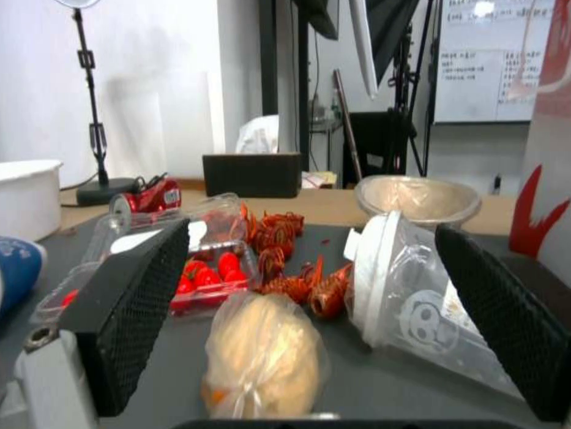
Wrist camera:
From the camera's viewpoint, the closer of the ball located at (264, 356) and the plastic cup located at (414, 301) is the ball.
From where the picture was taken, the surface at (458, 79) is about 2180 mm away.
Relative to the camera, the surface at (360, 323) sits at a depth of 242 mm.
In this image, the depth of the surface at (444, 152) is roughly 2522 mm.
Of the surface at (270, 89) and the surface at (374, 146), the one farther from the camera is the surface at (374, 146).
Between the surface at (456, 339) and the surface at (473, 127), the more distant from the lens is the surface at (473, 127).
